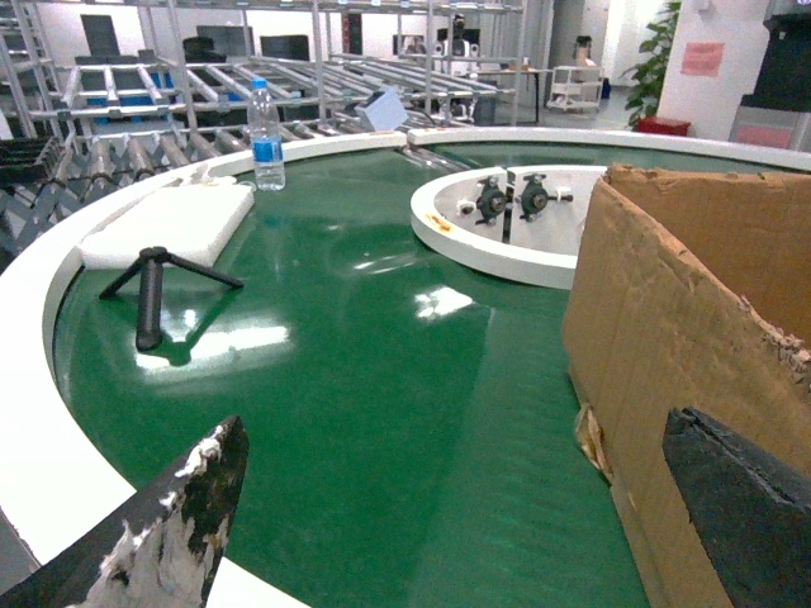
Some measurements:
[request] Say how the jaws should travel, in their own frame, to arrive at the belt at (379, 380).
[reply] 47 mm left, 245 mm down and 334 mm forward
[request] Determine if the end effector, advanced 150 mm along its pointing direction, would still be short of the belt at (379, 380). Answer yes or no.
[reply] yes
